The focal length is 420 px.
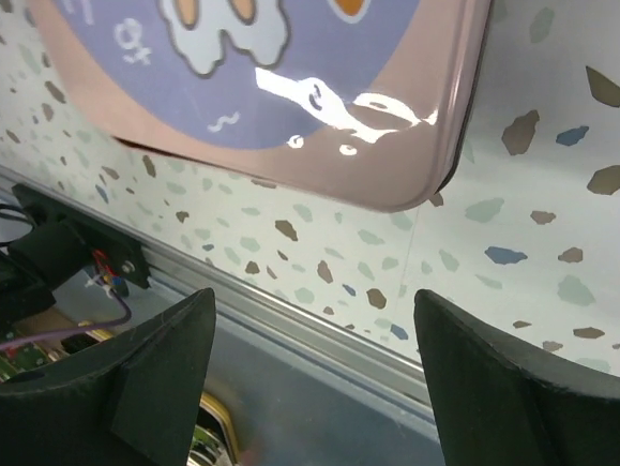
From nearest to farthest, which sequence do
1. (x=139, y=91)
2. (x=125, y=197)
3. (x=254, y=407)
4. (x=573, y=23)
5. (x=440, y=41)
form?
(x=440, y=41)
(x=573, y=23)
(x=139, y=91)
(x=125, y=197)
(x=254, y=407)

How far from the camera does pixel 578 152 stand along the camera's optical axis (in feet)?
0.55

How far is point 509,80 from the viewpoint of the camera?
0.17 meters

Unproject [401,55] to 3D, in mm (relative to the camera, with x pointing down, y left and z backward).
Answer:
(-48, -25, -115)

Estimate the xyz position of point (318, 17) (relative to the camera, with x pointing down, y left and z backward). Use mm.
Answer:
(-61, -2, -122)

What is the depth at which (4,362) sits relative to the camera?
681 millimetres

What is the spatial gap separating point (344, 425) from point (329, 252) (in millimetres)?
236

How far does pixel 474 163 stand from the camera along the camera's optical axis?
0.19 m

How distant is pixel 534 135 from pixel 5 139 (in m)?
0.50

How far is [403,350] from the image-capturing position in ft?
1.00

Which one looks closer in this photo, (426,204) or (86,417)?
(86,417)

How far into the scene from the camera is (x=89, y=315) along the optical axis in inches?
26.71

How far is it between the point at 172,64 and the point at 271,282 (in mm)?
211

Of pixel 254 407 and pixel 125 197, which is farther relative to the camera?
pixel 254 407

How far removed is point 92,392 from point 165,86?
13.1cm

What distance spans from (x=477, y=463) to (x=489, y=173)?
0.14 meters

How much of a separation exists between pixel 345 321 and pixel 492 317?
0.11 meters

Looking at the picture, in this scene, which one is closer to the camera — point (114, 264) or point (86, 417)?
point (86, 417)

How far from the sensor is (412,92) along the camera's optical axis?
0.12 metres

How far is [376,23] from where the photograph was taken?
0.11 meters

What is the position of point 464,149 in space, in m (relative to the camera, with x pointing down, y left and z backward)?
(-0.038, -0.070, -0.191)

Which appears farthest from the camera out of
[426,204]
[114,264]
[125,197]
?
[114,264]

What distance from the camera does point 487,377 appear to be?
0.278ft
